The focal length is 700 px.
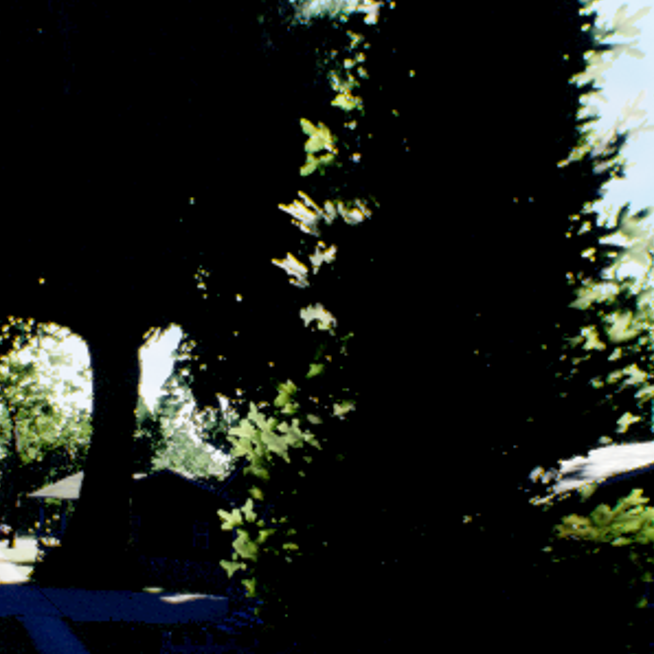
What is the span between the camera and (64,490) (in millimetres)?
45796

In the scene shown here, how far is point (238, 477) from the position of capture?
2363 cm

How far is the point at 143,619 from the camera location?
20752 mm

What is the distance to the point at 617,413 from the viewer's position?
8795mm

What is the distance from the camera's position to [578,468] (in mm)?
20398

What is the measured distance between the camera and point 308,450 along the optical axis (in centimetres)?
860

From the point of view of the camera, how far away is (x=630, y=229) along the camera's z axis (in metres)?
9.31

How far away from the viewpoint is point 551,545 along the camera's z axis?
942 centimetres
